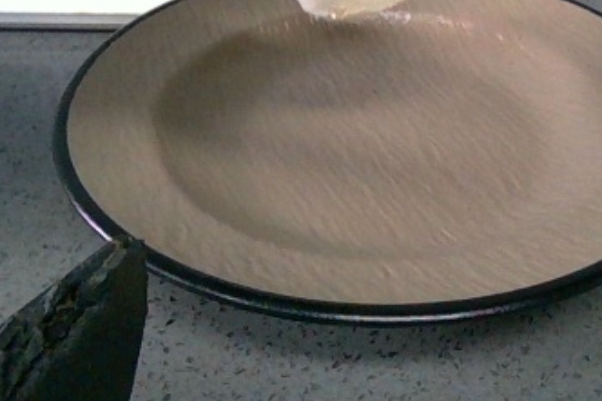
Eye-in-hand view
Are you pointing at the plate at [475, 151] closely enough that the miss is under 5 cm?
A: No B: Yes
A: No

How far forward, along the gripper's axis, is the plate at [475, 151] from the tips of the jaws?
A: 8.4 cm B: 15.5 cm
B: 15.5 cm

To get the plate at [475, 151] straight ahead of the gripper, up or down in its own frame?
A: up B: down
B: down

